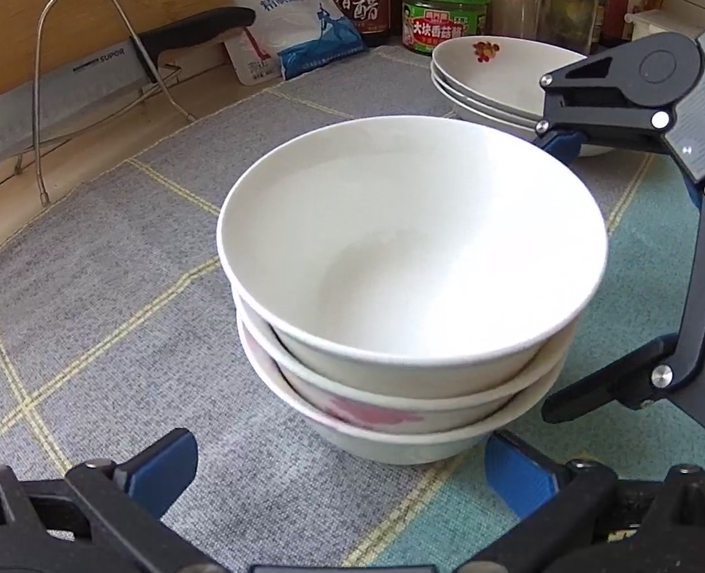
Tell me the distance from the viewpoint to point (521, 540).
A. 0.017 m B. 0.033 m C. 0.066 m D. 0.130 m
C. 0.066 m
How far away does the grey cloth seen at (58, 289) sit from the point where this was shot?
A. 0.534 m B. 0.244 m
B. 0.244 m
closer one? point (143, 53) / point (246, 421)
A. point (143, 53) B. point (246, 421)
B. point (246, 421)
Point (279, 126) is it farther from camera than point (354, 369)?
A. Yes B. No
A. Yes
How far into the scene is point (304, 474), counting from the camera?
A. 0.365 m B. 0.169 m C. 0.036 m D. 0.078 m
B. 0.169 m
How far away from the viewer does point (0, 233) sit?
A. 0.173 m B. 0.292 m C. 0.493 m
B. 0.292 m
